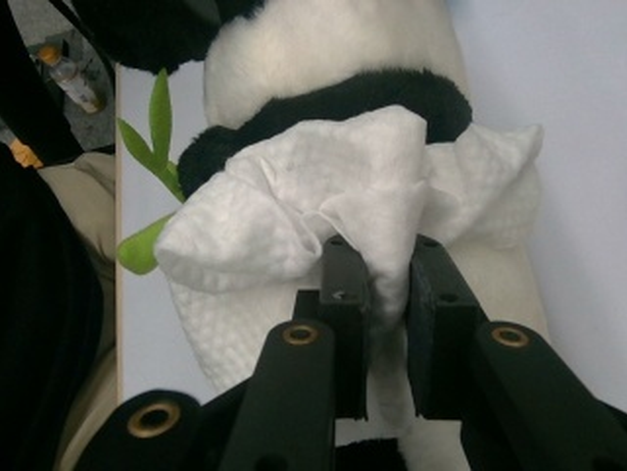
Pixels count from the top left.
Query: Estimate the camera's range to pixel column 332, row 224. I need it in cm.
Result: approx. 9.8 cm
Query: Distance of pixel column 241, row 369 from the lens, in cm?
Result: approx. 10.8 cm
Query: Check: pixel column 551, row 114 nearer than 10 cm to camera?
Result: no
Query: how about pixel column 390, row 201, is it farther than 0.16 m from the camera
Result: no
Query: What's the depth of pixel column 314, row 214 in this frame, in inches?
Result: approx. 3.9 in
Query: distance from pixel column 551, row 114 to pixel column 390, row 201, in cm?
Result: approx. 23.0 cm
